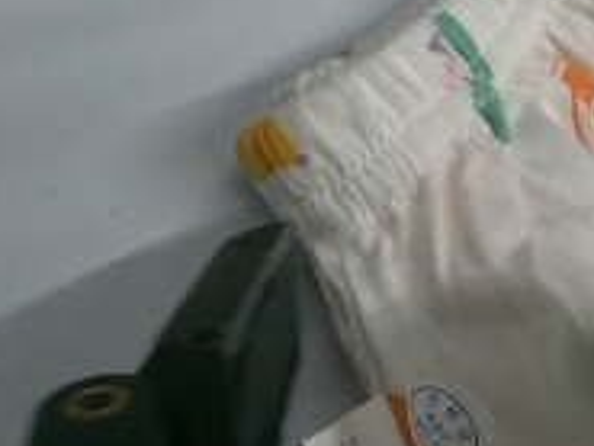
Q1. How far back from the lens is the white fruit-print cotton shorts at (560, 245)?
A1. about 3.9 in

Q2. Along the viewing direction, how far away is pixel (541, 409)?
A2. about 3.8 in

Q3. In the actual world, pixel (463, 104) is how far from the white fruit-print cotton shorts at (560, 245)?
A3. about 1.1 in

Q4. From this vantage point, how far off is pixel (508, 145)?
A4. about 4.4 in

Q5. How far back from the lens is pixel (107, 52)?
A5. about 4.9 in

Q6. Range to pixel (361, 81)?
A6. about 4.1 in

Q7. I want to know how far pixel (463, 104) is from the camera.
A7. about 4.4 in

